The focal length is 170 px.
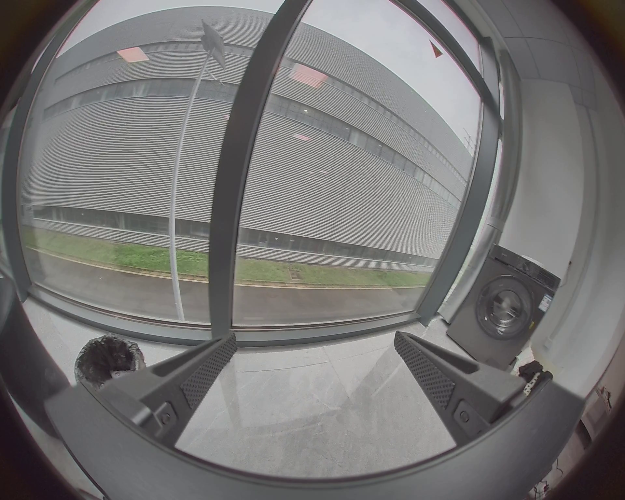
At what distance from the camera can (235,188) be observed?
1.157 feet

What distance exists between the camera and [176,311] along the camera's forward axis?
586 mm

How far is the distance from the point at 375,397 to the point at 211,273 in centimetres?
79.5

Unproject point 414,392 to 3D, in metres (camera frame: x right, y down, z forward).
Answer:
(0.486, 0.671, 0.575)

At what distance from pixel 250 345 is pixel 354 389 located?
0.497 meters

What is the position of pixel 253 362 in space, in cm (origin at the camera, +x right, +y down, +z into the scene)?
(-24.6, 47.0, 61.3)

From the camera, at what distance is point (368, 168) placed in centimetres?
59.0

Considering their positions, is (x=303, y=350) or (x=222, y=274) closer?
(x=222, y=274)

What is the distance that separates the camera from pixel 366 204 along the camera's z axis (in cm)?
66.0

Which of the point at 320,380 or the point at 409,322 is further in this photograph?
the point at 409,322

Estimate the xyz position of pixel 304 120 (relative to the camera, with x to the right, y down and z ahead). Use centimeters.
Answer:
(-2.3, -41.1, 45.5)

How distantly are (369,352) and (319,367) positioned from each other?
304 millimetres

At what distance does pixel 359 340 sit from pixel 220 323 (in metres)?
0.741

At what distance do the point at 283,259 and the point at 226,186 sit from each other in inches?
14.57

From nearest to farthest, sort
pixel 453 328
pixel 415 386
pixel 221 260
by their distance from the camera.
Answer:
pixel 221 260, pixel 415 386, pixel 453 328

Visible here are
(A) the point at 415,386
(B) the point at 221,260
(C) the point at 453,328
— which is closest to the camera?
(B) the point at 221,260

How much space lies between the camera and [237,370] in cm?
55.5

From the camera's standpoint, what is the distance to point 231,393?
1.513 feet

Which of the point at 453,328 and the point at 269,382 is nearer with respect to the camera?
the point at 269,382

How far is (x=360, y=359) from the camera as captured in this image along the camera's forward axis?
2.457 feet

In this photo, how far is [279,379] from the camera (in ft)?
1.886

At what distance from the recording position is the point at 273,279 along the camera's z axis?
0.678 m

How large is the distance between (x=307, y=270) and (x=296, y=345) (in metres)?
0.383
